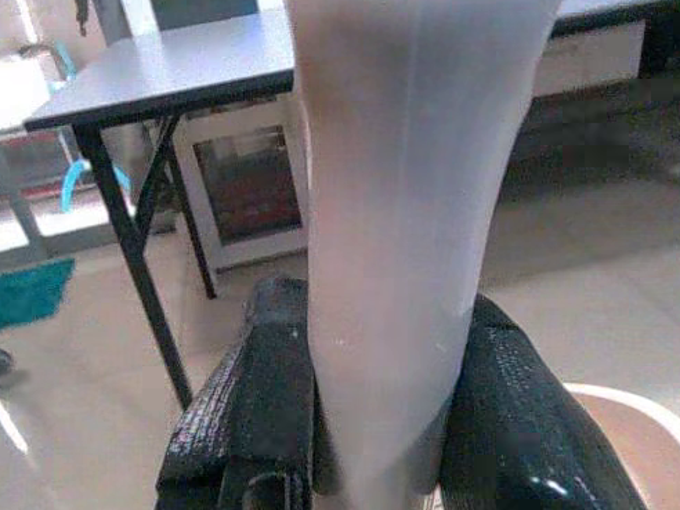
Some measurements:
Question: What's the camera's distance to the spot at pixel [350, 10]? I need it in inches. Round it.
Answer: The spot at pixel [350, 10] sits about 3 inches away.

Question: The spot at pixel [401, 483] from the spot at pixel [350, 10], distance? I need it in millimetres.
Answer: My estimate is 61 millimetres.

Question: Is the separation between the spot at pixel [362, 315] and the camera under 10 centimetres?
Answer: Yes

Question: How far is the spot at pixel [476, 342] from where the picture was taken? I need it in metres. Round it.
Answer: Approximately 0.08 metres.

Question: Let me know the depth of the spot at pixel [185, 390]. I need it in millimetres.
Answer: 883 millimetres, roughly.

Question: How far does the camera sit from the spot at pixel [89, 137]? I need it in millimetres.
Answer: Roughly 704 millimetres.

